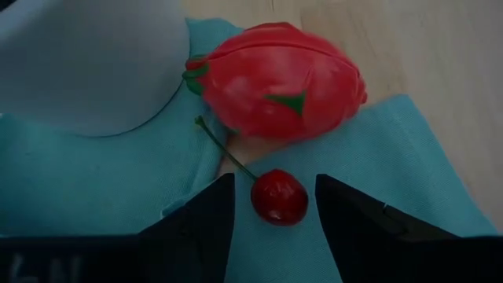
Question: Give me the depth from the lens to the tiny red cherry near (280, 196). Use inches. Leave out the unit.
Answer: 4.0

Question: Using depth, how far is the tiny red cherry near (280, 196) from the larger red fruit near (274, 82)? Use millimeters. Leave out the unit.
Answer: 44

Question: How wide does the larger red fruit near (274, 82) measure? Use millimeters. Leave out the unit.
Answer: 53

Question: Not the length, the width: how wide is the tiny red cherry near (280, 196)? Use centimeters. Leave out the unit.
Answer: 2.5

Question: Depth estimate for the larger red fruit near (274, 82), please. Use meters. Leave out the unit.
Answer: 0.088

